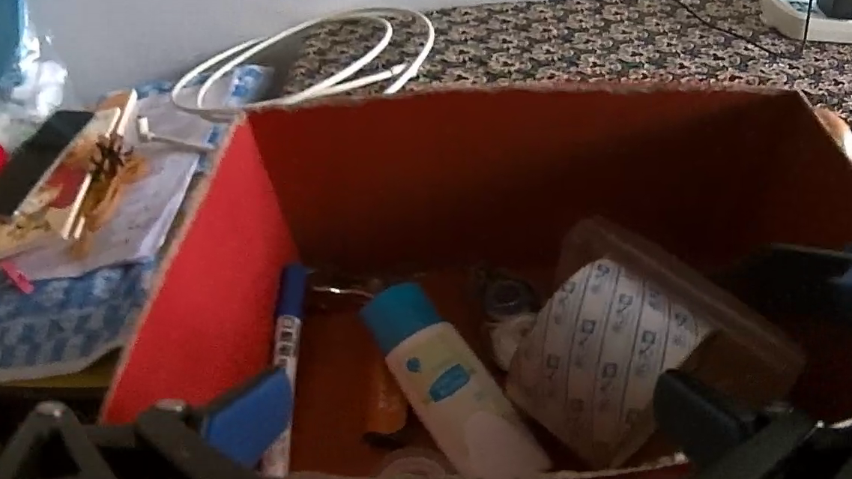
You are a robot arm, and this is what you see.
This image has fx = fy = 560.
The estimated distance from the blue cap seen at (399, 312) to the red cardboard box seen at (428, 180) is 7.0 centimetres.
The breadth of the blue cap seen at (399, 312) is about 3.4 centimetres.
